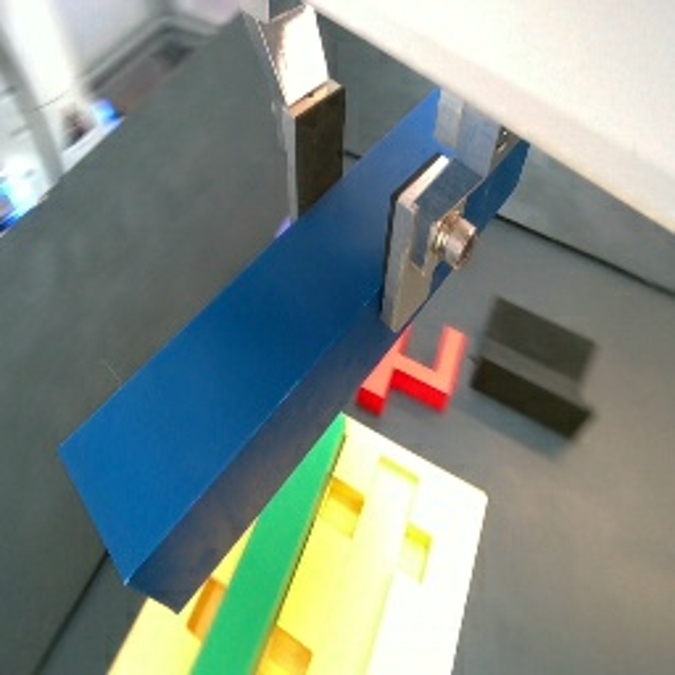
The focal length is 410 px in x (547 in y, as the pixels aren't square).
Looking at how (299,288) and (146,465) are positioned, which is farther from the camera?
(299,288)

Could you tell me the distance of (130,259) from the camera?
42.0cm

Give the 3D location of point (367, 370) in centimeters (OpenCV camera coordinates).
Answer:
(1.7, 1.0, 18.0)

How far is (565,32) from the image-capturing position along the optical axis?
5.8cm

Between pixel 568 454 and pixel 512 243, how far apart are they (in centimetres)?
24.1

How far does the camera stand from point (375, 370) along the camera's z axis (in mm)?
452

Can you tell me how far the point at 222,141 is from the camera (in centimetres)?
50.8

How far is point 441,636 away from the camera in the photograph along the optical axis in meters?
0.316

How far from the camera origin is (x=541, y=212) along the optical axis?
0.583m

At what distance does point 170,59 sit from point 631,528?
976 mm

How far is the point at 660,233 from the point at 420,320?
0.331 metres

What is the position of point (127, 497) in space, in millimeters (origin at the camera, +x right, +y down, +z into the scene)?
(-58, 34, 118)

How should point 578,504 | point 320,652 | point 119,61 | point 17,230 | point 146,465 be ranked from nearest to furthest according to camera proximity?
point 146,465 < point 320,652 < point 17,230 < point 578,504 < point 119,61

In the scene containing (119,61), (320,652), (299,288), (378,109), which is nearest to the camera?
(299,288)

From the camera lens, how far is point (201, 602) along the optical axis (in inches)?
13.28

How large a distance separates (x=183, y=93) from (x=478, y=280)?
1.335 ft

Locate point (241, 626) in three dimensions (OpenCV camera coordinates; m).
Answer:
(-0.063, 0.154, 0.294)

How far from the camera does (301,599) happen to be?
1.075 ft

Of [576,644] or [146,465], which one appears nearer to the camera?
[146,465]

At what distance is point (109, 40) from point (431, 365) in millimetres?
826

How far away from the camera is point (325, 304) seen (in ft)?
0.488

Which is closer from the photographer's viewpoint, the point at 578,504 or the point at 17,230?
the point at 17,230

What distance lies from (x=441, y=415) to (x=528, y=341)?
0.130 metres
